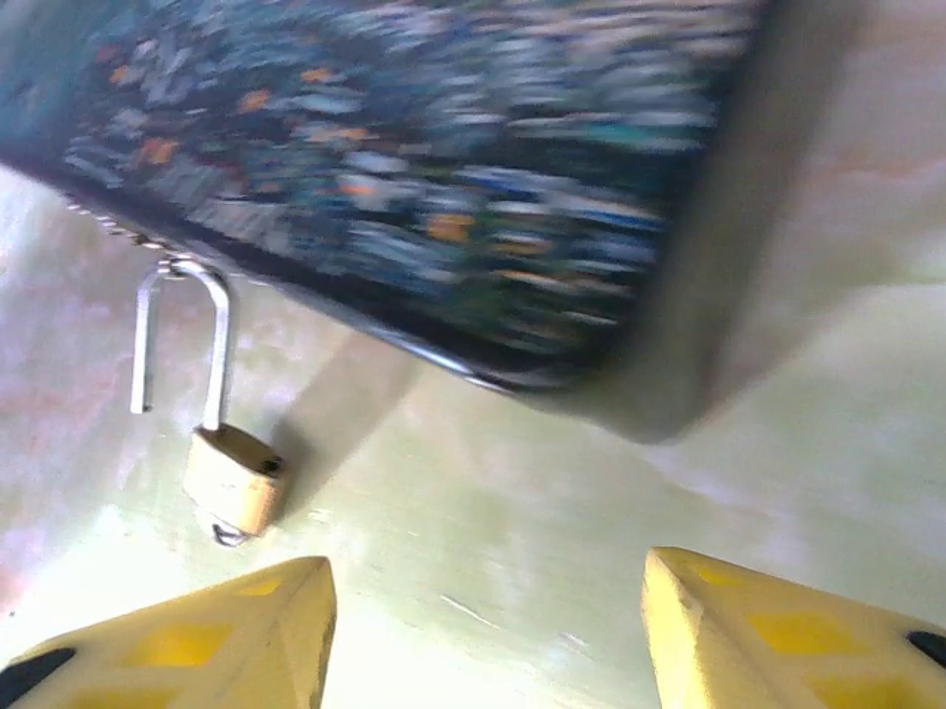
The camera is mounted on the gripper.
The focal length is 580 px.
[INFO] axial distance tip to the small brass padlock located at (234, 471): 69 mm
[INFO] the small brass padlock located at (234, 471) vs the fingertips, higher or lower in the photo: higher
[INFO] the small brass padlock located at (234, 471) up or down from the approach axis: down
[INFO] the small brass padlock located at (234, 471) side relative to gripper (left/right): left
